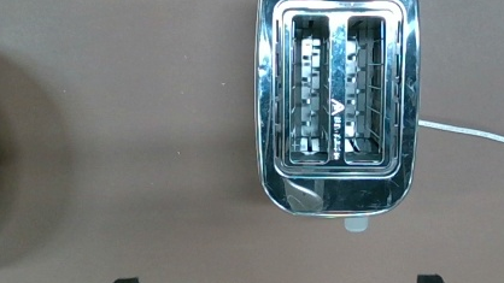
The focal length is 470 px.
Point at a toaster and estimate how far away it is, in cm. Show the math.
Pixel: (338, 82)
Edges: (255, 86), (418, 86)
Size in the image = 418 − 255 = 163 px
Real size ≈ 15.5 cm
Distance from the camera = focal length × real size ÷ size in the image = 470 × 15.5 ÷ 163 = 44.7 cm
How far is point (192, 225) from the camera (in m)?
0.632
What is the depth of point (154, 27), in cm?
60.4
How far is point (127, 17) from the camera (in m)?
0.602
